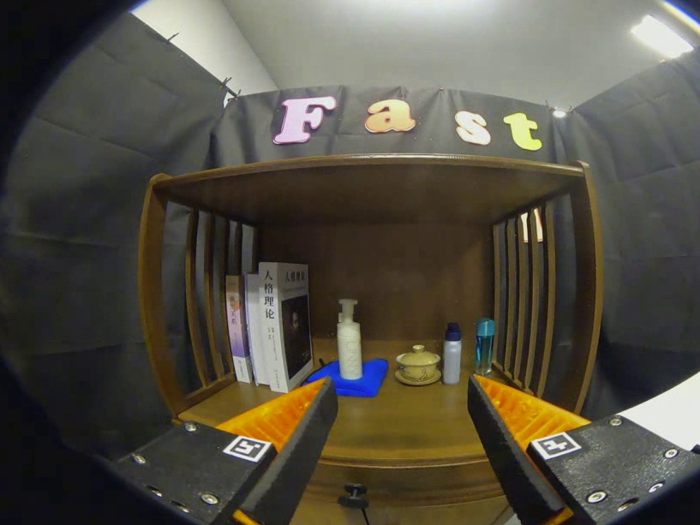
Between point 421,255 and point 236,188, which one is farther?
point 421,255

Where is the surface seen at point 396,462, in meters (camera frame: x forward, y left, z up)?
(0.250, -0.040, -0.273)

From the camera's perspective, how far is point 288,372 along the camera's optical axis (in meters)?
0.467

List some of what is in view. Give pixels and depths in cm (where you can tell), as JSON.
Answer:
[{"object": "white sheet", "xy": [699, 414]}, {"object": "small dark knob", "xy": [353, 495]}, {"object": "lidded ceramic cup", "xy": [418, 365], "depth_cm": 46.4}, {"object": "small white bottle", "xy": [451, 356], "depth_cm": 46.3}, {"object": "countertop stand books", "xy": [276, 333], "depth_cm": 45.0}, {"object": "teal bottle", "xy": [485, 345], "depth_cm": 48.3}]

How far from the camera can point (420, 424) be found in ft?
1.103

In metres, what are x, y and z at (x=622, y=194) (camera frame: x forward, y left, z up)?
(0.700, -1.086, 0.329)

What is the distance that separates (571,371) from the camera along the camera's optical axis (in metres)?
0.227

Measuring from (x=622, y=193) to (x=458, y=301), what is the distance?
0.962 meters

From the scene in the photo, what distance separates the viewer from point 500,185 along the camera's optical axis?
0.987 feet

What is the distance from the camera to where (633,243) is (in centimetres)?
64.3

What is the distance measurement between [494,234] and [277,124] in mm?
1083

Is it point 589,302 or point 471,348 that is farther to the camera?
point 471,348

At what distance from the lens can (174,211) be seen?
88.1 cm

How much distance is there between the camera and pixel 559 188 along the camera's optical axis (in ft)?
0.923

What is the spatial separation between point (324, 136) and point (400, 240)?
0.782m

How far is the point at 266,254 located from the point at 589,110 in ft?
5.627

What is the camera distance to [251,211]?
0.477 m

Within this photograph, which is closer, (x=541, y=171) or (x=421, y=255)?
(x=541, y=171)
